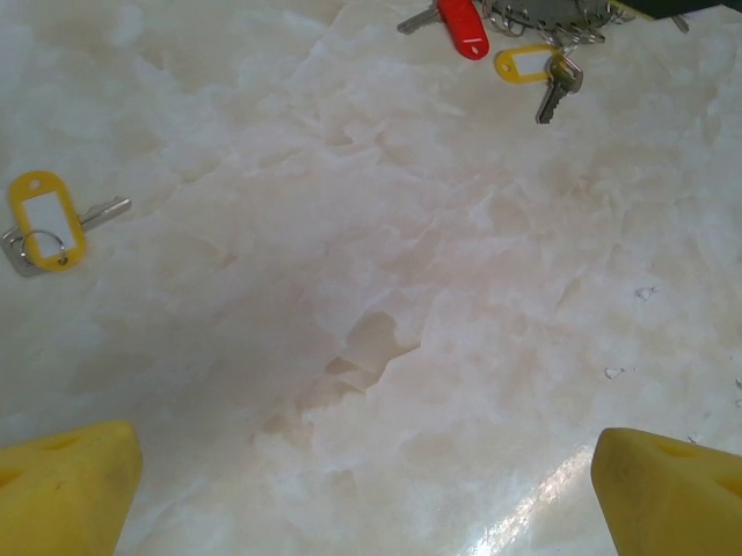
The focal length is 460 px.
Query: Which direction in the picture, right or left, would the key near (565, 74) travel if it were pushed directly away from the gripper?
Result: right
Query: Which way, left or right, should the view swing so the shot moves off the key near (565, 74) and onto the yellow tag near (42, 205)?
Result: left
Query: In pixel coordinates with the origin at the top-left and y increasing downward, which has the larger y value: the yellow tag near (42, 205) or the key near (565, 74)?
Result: the yellow tag
